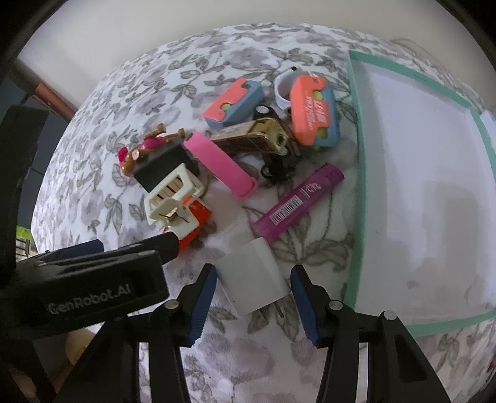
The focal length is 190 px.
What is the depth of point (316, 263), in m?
0.135
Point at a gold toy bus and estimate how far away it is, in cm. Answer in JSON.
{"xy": [254, 139], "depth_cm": 11.9}
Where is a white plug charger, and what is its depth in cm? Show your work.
Pixel: (251, 273)
Endpoints: (223, 290), (277, 264)
Size in pixels = √((277 − 223)² + (290 − 264)²) = 60 px
Real size ≈ 4.0 cm
Depth = focal length × real size ÷ size in pixels = 190 × 4.0 ÷ 60 = 12.7 cm
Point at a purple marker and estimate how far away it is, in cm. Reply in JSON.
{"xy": [297, 201], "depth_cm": 14.0}
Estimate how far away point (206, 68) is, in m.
0.230
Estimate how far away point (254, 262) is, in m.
0.118
